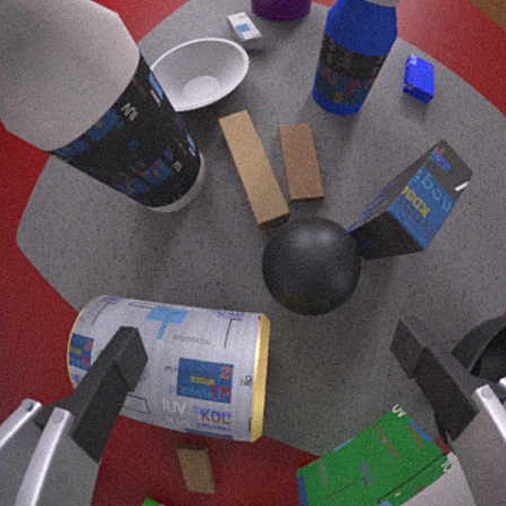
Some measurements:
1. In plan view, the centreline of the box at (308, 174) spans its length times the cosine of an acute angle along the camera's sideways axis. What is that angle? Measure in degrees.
83 degrees
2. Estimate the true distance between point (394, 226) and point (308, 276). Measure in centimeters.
4.6 centimetres
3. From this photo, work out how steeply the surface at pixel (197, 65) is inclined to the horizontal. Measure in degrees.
42 degrees
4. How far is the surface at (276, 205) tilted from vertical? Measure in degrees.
90 degrees
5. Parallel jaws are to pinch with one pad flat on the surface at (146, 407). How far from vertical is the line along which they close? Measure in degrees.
16 degrees
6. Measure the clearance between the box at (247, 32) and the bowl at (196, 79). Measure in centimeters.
1.9 centimetres
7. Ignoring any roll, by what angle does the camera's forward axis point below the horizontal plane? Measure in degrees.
83 degrees
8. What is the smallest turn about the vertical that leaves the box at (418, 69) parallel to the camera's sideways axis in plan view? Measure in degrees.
70 degrees
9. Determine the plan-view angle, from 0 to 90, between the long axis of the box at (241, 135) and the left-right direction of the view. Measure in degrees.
70 degrees
